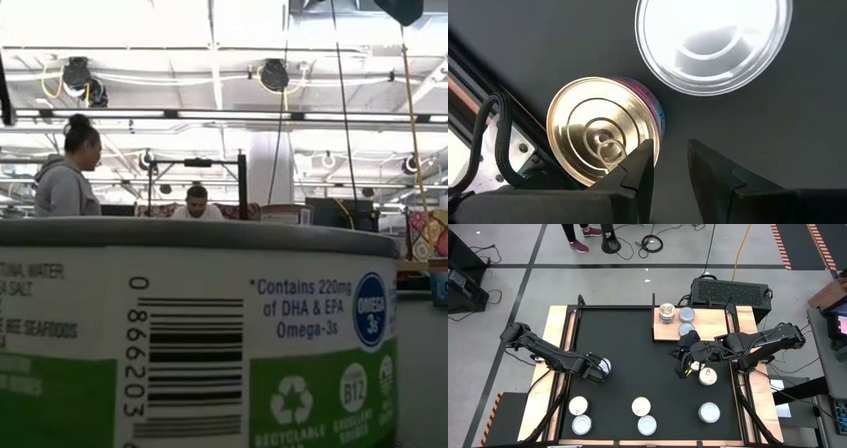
1. Report the horizontal and vertical correction that brings the gripper in line with the gold-topped tin located at (x=604, y=130).
3.9 cm left, then 0.1 cm up
2. How far forward of the tool tip is the gold-topped tin located at (x=604, y=130), along the tool axis?
2.1 cm
